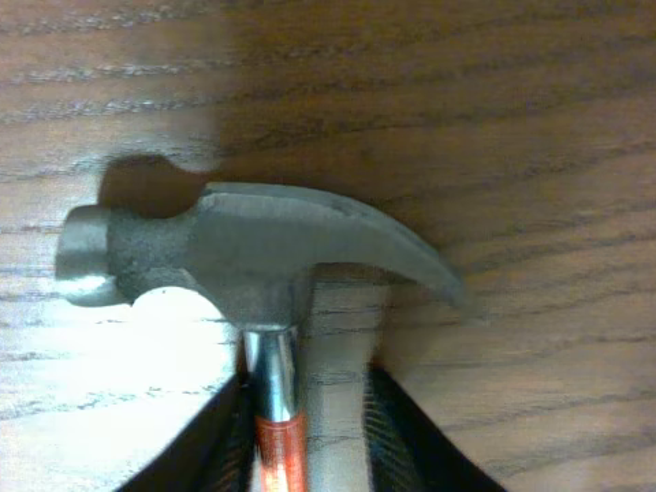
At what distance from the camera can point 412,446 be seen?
0.063 meters

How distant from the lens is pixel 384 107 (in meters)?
0.071

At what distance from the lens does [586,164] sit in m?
0.077

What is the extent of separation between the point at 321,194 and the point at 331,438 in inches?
2.39

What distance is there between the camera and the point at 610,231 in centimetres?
8.3

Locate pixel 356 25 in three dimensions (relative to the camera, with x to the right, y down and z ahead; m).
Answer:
(0.004, -0.033, 0.066)

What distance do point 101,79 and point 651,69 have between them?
0.280 ft

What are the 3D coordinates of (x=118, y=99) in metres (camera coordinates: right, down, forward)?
(-0.033, -0.023, 0.068)

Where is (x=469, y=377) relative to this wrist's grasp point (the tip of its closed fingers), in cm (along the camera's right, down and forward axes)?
(3.6, -0.6, 0.2)

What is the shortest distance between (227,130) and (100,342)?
5.2cm

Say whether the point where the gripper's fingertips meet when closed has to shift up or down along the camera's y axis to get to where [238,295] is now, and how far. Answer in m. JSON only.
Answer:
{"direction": "up", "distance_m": 0.027}

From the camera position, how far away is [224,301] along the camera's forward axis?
67mm

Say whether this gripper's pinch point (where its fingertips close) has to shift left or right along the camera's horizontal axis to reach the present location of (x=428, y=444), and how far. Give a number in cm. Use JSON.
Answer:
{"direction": "right", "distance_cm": 2.0}

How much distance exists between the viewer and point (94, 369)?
0.091 m

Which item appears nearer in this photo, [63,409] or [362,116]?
[362,116]

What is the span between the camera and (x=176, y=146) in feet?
0.235

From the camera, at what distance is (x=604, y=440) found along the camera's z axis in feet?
0.354

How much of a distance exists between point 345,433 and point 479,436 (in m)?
0.031

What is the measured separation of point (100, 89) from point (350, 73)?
39 mm

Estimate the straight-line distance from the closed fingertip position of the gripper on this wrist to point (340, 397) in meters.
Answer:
0.009

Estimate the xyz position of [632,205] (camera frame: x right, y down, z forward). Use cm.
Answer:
(5.4, -0.7, 8.1)

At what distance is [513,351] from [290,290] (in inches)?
2.11

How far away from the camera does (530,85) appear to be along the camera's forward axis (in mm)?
71

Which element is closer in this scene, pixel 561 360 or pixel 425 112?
pixel 425 112

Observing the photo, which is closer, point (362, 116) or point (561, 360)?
point (362, 116)
